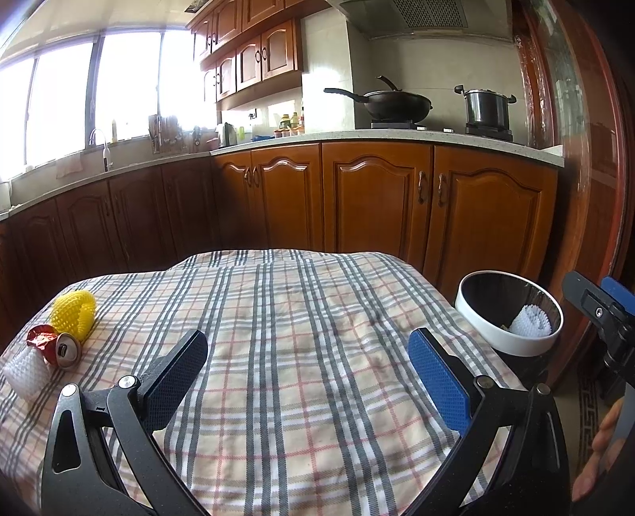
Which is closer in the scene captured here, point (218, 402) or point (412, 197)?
point (218, 402)

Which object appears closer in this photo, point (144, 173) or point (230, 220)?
point (144, 173)

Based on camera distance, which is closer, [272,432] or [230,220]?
[272,432]

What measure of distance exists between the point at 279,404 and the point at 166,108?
2373 mm

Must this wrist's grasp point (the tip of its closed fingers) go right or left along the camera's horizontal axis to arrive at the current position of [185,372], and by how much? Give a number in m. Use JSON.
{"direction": "left", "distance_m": 0.049}

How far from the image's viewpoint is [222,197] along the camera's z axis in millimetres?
1497

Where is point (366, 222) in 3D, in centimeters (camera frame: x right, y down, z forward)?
(23.8, -14.8, 92.8)

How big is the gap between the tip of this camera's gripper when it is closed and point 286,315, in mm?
210

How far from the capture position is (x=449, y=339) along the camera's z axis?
24.6 cm

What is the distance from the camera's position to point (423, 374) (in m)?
0.090

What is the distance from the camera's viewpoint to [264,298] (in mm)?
376

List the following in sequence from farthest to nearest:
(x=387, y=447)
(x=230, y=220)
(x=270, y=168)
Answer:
(x=230, y=220)
(x=270, y=168)
(x=387, y=447)

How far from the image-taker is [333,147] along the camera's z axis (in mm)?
895

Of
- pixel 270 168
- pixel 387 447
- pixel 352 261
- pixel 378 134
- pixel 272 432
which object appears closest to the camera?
pixel 387 447

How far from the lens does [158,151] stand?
1452 millimetres

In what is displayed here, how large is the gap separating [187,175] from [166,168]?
0.495ft

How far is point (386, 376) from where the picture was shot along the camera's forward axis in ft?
0.729

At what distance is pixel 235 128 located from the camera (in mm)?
1551

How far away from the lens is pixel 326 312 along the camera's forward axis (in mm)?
337

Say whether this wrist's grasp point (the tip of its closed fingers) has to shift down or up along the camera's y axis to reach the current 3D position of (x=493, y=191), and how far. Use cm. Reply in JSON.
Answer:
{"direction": "up", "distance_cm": 25.2}

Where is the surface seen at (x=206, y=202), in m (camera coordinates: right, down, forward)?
(-0.662, -0.391, 1.513)

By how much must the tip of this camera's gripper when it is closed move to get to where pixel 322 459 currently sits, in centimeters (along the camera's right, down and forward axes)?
(1.3, 12.2, 1.7)

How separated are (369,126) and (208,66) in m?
1.619

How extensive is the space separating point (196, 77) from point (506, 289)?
2.654 meters

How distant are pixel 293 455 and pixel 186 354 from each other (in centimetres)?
14.0

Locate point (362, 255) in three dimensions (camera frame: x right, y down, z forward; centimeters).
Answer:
(11.3, -1.1, 48.3)

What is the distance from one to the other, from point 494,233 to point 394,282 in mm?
543
